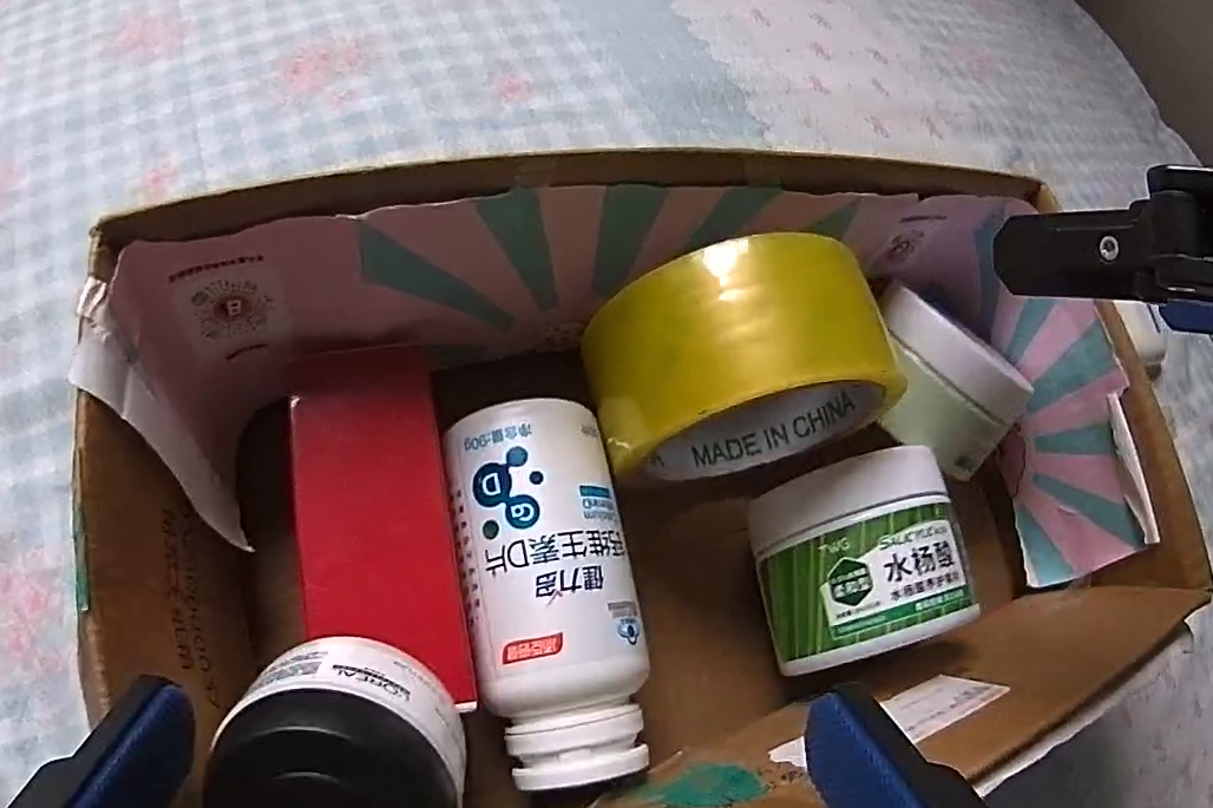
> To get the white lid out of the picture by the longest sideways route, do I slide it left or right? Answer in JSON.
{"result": "left"}
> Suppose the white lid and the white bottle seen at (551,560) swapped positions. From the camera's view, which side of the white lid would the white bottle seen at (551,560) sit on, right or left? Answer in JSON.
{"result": "right"}
